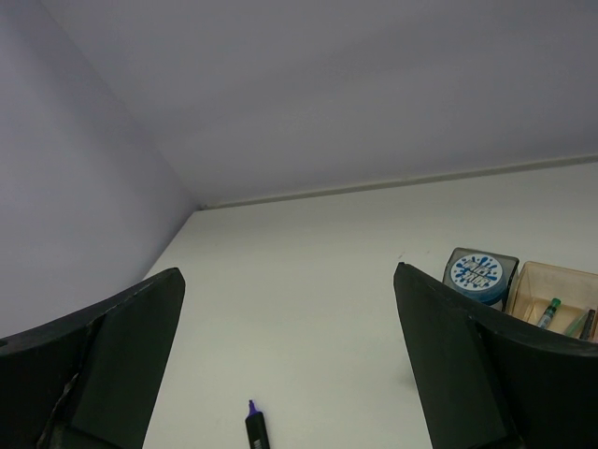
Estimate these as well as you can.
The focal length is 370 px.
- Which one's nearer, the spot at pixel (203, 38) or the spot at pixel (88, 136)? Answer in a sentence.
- It's the spot at pixel (203, 38).
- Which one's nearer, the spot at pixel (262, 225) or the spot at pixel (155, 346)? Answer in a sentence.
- It's the spot at pixel (155, 346).
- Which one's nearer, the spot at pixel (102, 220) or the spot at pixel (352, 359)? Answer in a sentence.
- It's the spot at pixel (352, 359).
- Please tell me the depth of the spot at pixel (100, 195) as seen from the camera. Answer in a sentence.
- The camera is 0.840 metres from the spot at pixel (100, 195).
